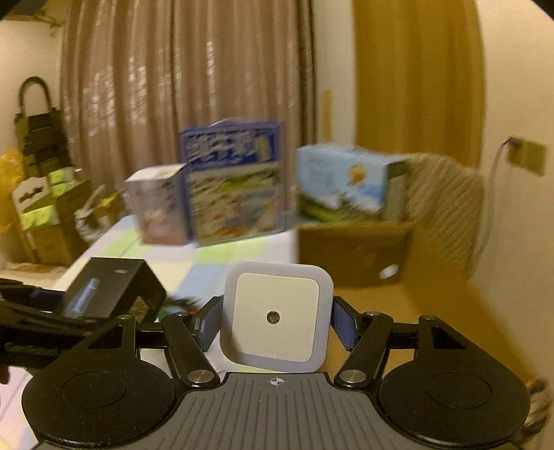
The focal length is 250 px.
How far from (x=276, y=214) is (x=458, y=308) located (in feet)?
1.53

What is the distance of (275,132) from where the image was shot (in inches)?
21.46

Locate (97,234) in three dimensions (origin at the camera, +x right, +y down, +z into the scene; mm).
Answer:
(-865, -26, 1042)

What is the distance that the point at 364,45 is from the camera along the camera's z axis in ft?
1.81

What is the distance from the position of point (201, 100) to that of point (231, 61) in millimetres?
299

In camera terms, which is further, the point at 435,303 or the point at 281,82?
the point at 281,82

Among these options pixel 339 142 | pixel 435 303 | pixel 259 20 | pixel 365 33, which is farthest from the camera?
pixel 259 20

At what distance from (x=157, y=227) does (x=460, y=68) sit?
103.8 centimetres

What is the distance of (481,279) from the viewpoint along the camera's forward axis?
0.72 meters

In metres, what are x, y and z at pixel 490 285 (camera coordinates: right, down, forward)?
(0.741, 0.157, 0.661)

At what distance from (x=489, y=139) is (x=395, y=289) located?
69.4 centimetres

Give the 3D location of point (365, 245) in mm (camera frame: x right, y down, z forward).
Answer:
(148, 9, 415)

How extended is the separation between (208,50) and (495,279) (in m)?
1.79

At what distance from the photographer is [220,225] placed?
604 mm

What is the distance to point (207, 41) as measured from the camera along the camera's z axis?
1.17 metres

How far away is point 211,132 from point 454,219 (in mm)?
772

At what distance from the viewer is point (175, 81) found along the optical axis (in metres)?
1.26

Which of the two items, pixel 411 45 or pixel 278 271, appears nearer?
pixel 278 271

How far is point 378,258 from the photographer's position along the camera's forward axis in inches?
16.80

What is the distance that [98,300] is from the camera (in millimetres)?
152

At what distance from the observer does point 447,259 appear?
296mm

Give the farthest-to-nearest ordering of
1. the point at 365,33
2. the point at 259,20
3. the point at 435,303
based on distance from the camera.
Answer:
1. the point at 259,20
2. the point at 365,33
3. the point at 435,303

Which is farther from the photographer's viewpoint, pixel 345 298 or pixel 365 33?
pixel 365 33
